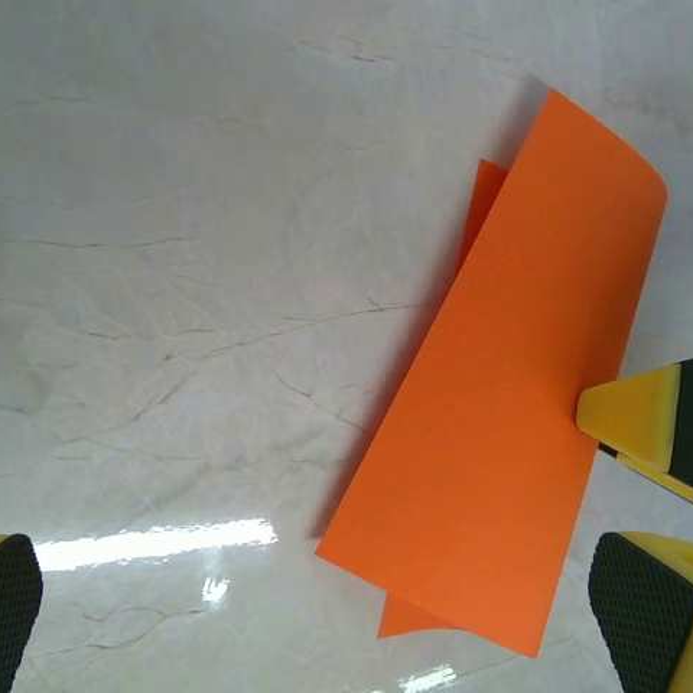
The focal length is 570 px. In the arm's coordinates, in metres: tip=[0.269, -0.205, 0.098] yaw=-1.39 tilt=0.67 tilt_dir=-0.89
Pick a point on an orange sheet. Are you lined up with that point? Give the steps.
Orange sheet: pixel (455, 519)
Where the gripper would land if lowered straight down: (146, 439)
Error right in the picture ≈ 0.104 m
Error up in the picture ≈ -0.044 m
Picture right, in the arm's axes = (cos(yaw), sin(yaw)) = (cos(-1.39), sin(-1.39)) = (0.180, -0.984)
Picture up, in the arm's axes = (-sin(yaw), cos(yaw)) = (0.984, 0.180)
Move = error right * picture right + error up * picture up = 0.104 * (0.180, -0.984) + (-0.044) * (0.984, 0.180) = (-0.025, -0.110) m
Goal = tip + move = (0.269, -0.205) + (-0.025, -0.110) = (0.244, -0.315) m
Distance to move = sqrt((-0.025)^2 + (-0.110)^2) = 0.113 m
Lined up (within 0.02 m)? 0.113 >= 0.02, so no
